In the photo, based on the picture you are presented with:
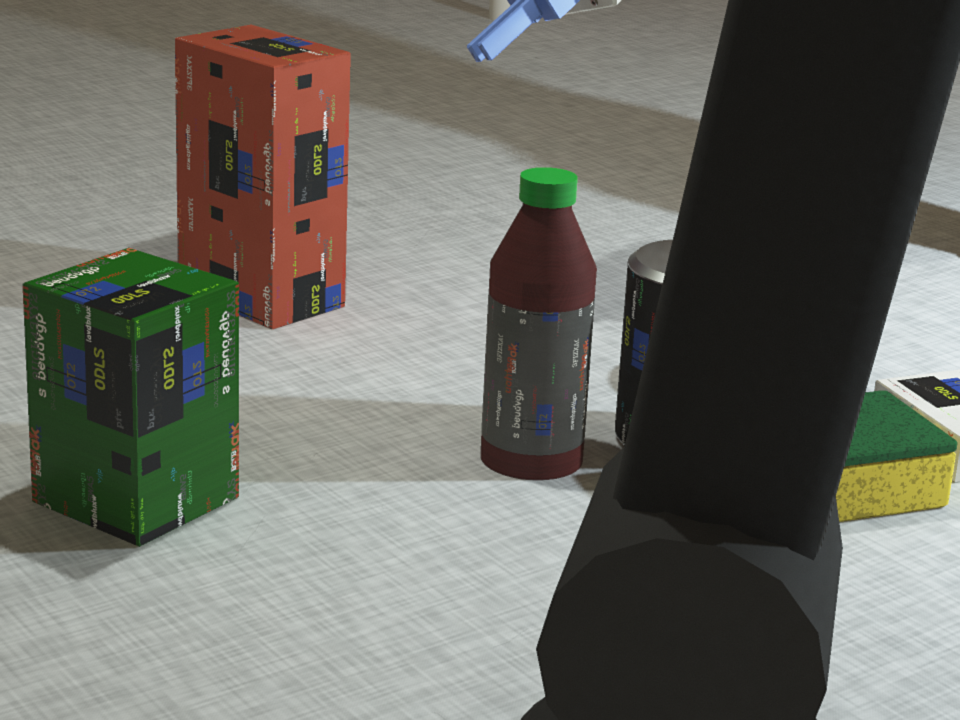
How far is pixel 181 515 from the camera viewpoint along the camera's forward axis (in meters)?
0.991

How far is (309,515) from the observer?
1.011 meters

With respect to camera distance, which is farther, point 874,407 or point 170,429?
point 874,407

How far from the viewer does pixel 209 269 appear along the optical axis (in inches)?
50.23

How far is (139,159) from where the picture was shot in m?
1.577

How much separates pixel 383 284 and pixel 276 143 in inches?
6.53

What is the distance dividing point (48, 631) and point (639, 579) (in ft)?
1.094

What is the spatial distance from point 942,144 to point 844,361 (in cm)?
112.0

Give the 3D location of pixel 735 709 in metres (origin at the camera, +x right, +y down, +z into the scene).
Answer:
(0.089, 0.122, 0.689)

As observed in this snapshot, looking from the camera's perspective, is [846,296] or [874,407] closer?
[846,296]

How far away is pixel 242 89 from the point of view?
3.963 feet

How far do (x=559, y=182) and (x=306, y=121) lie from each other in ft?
0.836

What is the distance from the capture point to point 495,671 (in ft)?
2.882

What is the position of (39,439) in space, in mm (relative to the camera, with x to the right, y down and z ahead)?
(-222, 40, 992)

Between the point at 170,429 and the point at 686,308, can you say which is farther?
the point at 170,429

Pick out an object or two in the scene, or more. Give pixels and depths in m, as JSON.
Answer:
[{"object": "bottle", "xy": [539, 335], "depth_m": 1.030}]

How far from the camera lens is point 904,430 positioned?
1.050m

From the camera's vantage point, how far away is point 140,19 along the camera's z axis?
6.675 ft
